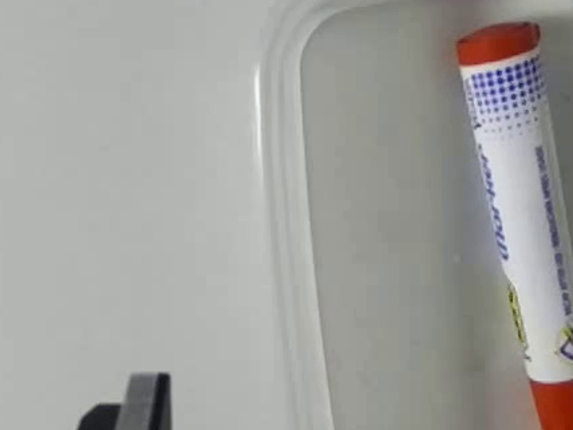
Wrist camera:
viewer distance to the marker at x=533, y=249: 26.0cm
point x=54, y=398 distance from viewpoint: 27.9cm
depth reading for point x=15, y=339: 27.4cm
